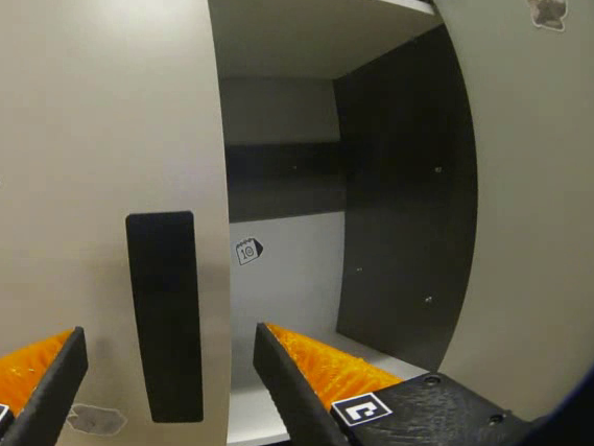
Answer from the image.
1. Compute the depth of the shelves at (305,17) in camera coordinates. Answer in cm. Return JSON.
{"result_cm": 26.2}
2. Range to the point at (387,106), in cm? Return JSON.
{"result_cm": 39.6}
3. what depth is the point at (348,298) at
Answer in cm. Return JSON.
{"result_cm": 55.1}
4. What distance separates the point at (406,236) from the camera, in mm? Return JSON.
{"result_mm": 407}
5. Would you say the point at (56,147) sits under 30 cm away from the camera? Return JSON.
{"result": true}
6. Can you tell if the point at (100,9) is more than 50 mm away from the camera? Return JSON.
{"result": true}
